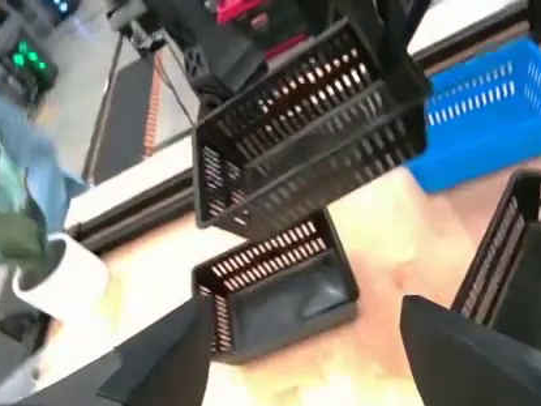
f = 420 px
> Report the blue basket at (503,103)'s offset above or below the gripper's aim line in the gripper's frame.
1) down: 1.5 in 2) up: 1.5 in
2
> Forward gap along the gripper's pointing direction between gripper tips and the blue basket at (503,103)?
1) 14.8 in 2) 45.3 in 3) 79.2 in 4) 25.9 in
1
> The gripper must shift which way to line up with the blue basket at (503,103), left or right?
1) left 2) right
2
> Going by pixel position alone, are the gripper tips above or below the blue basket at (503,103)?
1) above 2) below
2
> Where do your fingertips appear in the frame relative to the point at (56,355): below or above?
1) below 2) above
2
